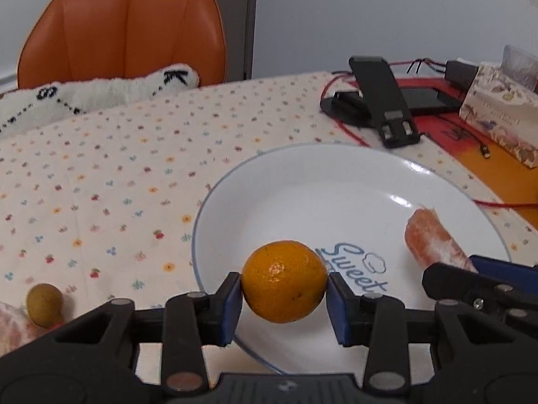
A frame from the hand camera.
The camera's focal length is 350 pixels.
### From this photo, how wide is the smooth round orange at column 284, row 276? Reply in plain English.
The smooth round orange at column 284, row 276 is approximately 3.5 cm in width.

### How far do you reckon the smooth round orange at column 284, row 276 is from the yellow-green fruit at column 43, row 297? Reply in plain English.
The actual distance between the smooth round orange at column 284, row 276 and the yellow-green fruit at column 43, row 297 is close to 14.8 cm.

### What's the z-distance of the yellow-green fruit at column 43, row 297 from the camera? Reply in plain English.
The camera's distance to the yellow-green fruit at column 43, row 297 comes out to 16.2 cm.

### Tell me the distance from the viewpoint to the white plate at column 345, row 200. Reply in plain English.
In this image, the depth of the white plate at column 345, row 200 is roughly 26.8 cm.

